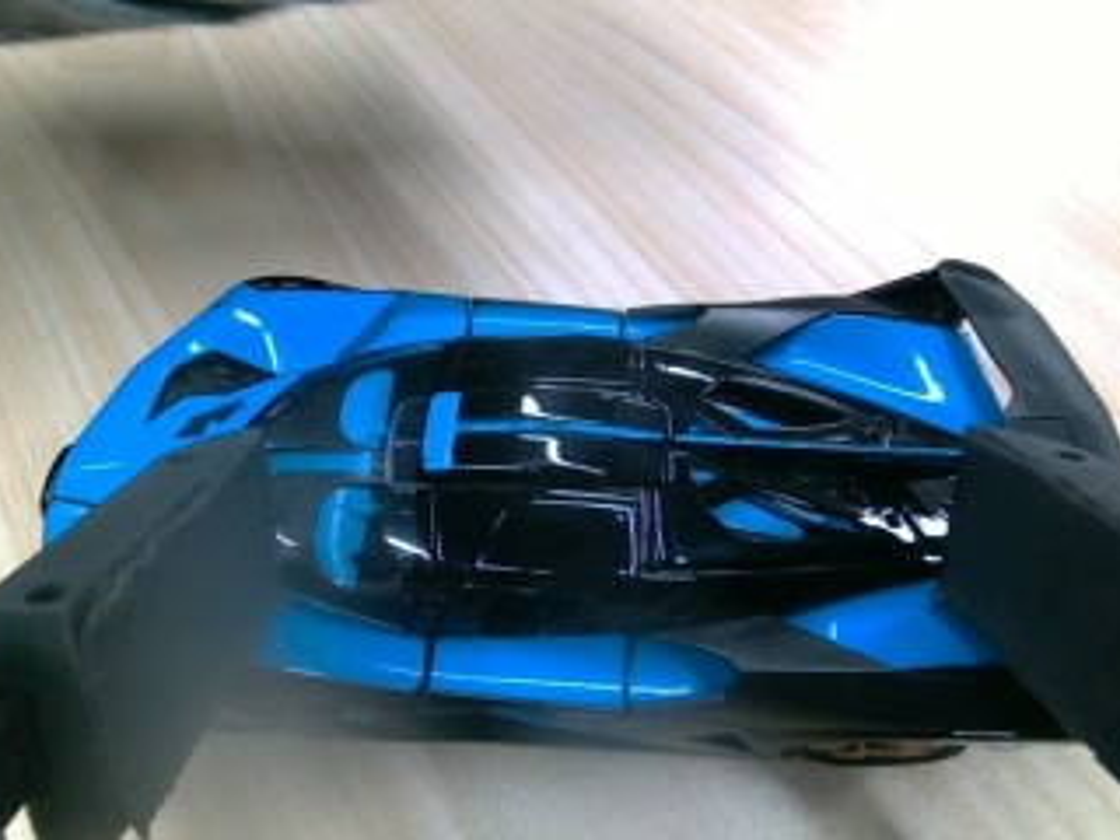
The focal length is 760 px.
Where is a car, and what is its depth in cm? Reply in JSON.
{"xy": [610, 502], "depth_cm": 9.3}
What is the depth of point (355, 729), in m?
0.100
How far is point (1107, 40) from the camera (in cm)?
20.6
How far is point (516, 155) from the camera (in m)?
0.181
